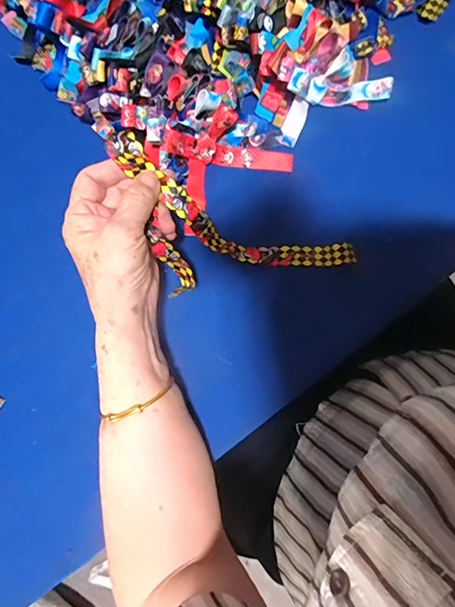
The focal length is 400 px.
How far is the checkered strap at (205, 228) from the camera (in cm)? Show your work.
Edge pixels: (106, 137), (353, 264)
Real size ~ 25.2 cm
Size in pixels = sqrt((353 - 106)**2 + (264 - 137)**2) = 278 px
Depth = focal length * real size / size in pixels = 400 * 25.2 / 278 = 36.3 cm
